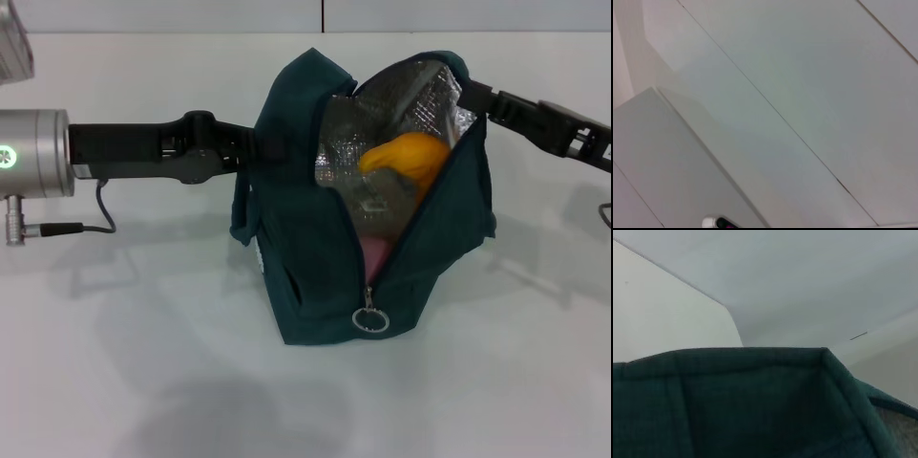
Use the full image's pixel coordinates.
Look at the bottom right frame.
Please identify which of pixel (627, 347) and pixel (646, 257) is nearest the camera.
pixel (627, 347)
does pixel (907, 288) sit further than 20 inches away from the lens
(Y/N)
Y.
What distance separates pixel (625, 279) from the camera? I need it in inches.
22.7
What's the camera depth reading for pixel (640, 249)? I need it in inches.
24.4
Say whether pixel (642, 301) is located less than 50 inches from the camera that shot this. (Y/N)
Y.
